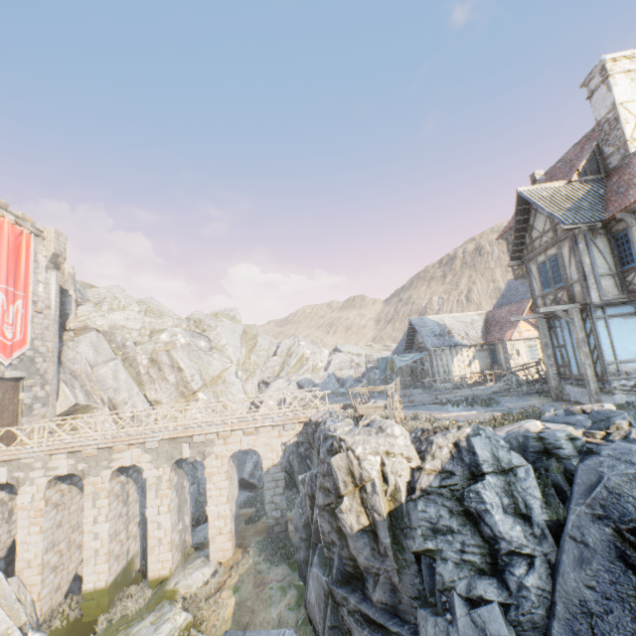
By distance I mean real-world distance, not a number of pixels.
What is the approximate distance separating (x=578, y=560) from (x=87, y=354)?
109 ft

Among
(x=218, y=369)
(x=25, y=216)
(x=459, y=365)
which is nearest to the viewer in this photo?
(x=25, y=216)

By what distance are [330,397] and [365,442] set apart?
1891cm

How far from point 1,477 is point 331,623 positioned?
17.3 meters

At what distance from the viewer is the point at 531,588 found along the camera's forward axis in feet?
21.5

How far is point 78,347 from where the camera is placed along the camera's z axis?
27438mm

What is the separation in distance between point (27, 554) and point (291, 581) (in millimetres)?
13114

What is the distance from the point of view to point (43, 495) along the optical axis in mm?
16016

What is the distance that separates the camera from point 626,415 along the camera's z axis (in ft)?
27.2

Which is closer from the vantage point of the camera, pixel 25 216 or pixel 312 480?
pixel 312 480

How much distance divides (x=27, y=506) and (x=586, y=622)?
2211cm

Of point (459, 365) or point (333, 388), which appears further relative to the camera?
point (333, 388)

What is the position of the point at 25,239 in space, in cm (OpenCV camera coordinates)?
(-1910, -509, 2075)

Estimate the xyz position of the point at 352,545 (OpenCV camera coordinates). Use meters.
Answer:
(1.03, 6.82, 9.55)

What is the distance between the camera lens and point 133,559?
18.5 metres

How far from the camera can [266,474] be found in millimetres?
17484

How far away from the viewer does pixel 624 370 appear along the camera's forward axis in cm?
1219

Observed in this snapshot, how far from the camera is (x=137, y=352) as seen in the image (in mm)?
33000

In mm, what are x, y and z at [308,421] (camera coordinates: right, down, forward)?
(-542, 5960, 18250)

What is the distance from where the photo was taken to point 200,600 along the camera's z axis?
14.3m

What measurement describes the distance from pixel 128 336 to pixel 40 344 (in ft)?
38.5

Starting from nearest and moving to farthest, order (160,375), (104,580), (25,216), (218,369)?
1. (104,580)
2. (25,216)
3. (160,375)
4. (218,369)

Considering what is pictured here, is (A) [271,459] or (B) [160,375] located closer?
(A) [271,459]
